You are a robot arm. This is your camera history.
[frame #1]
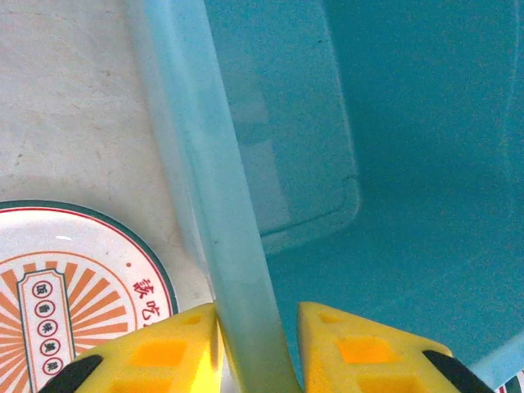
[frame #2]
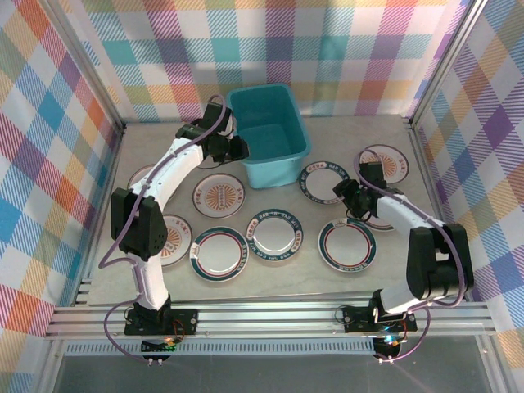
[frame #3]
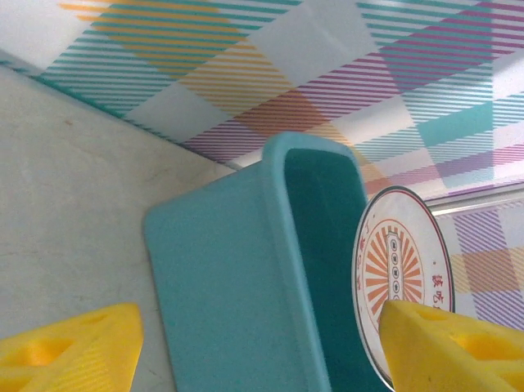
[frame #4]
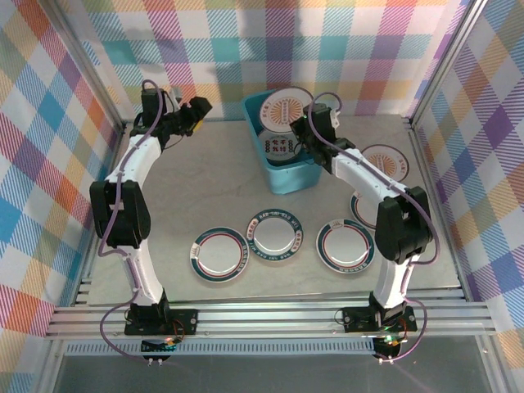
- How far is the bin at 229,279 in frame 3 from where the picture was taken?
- The depth is 26.1 cm.
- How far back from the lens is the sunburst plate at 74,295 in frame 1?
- It's roughly 21.7 cm from the lens.
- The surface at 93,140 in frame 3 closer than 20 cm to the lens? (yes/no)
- No.
